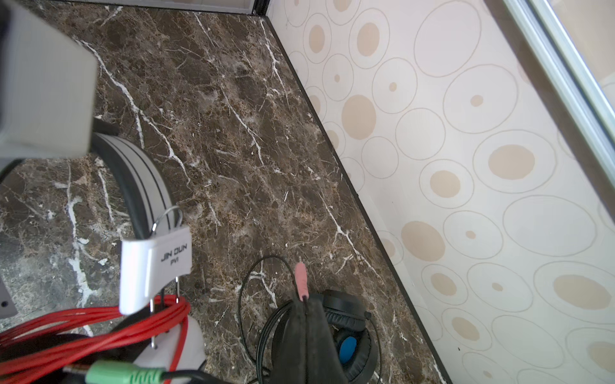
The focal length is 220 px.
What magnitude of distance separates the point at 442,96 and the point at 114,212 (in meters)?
0.60

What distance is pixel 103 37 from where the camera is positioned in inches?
16.03

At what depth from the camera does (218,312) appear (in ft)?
1.22

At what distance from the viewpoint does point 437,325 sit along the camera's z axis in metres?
0.58

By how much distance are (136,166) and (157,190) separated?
16mm

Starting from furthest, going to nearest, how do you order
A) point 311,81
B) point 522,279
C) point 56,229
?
point 311,81, point 522,279, point 56,229

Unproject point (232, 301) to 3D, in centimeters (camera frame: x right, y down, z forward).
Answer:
(-13.4, 18.8, 38.6)

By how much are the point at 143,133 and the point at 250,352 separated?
41.4cm

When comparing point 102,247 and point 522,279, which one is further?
point 522,279

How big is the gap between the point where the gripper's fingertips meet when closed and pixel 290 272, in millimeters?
375

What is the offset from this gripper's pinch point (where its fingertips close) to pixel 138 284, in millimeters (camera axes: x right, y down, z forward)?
(-85, -5, 15)

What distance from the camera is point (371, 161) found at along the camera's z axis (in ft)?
1.87

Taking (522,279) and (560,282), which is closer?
(560,282)

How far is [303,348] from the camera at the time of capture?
67mm

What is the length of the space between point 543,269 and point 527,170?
0.17 metres

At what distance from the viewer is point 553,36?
0.27m

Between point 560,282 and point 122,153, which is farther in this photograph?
point 560,282

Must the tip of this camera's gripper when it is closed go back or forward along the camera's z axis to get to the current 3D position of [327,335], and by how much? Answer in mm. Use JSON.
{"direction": "back", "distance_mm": 23}

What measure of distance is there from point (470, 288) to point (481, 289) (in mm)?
21

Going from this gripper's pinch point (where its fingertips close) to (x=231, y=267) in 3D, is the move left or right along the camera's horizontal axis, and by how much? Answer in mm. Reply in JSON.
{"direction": "left", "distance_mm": 140}

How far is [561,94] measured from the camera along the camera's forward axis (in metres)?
0.28

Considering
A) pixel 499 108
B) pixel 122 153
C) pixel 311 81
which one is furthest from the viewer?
pixel 311 81

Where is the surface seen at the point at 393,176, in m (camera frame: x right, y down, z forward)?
(0.215, -0.029, 0.540)

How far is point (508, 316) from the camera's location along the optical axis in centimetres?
44.4

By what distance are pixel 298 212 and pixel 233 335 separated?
25.2 centimetres

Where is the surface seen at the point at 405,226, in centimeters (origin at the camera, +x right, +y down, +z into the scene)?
(25.4, 9.0, 56.0)

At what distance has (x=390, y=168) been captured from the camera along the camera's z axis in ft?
1.76
